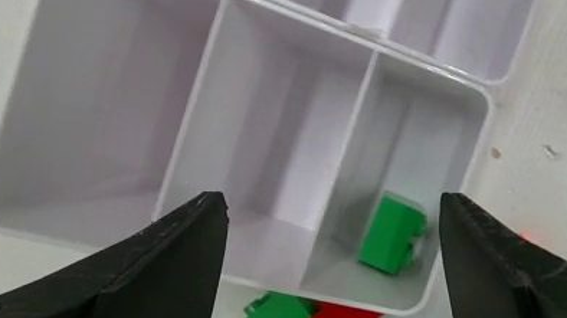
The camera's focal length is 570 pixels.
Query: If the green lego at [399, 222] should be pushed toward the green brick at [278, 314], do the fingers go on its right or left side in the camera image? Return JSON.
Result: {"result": "right"}
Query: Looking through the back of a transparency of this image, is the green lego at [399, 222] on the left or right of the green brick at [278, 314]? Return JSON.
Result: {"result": "left"}
